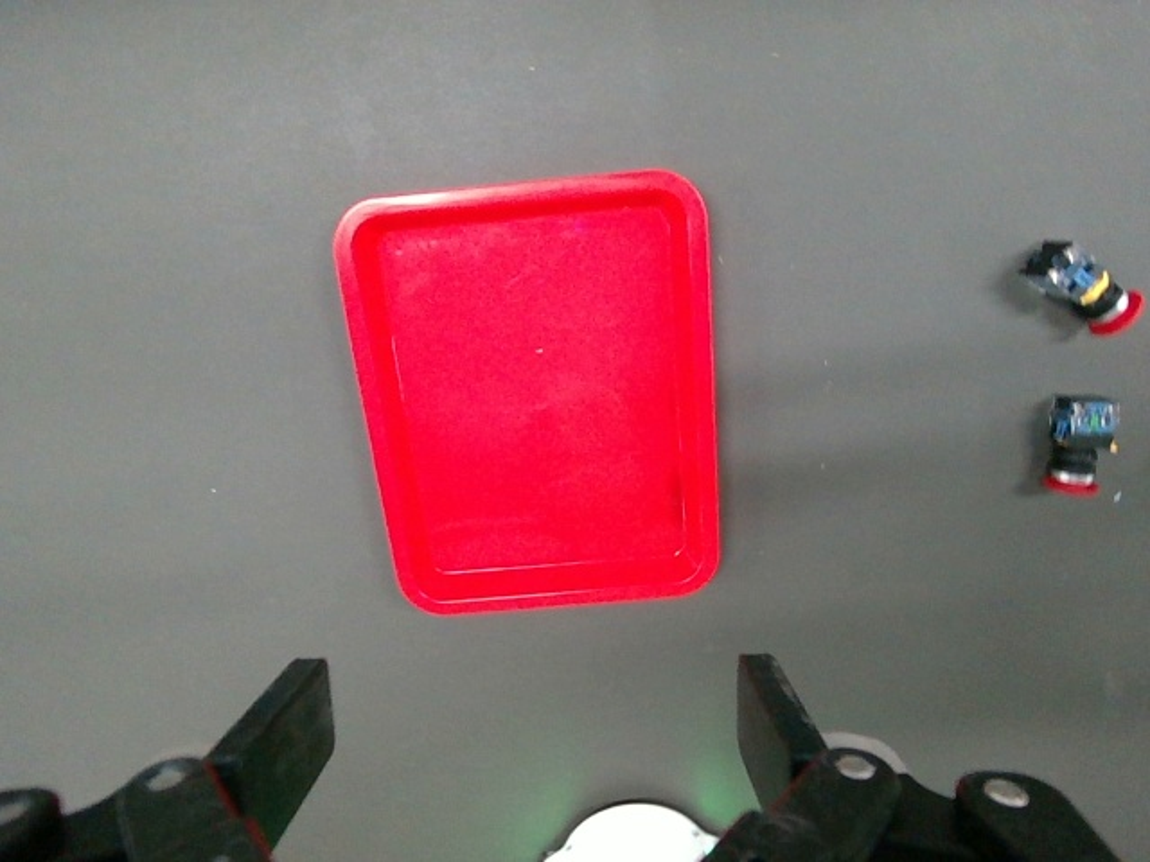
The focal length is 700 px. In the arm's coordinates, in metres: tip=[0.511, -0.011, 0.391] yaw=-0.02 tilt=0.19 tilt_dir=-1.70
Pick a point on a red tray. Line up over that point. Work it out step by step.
Red tray: at (529, 388)
Where the gripper would land: (577, 379)
Gap right in the picture ≈ -0.038 m
Gap up in the picture ≈ -0.007 m
Picture right, in the arm's axes = (cos(yaw), sin(yaw)) = (cos(-0.02), sin(-0.02)) = (1.000, -0.020)
Picture up, in the arm's axes = (-sin(yaw), cos(yaw)) = (0.020, 1.000)
Move = gap right × picture right + gap up × picture up = -0.038 × (1.000, -0.020) + (-0.007) × (0.020, 1.000) = (-0.038, -0.006) m
Goal = tip + move = (0.511, -0.011) + (-0.038, -0.006) = (0.473, -0.017) m
Length of the move = √((-0.038)² + (-0.006)²) = 0.038 m
Lined up before the move (within 0.02 m)? 0.038 ≥ 0.02, so no
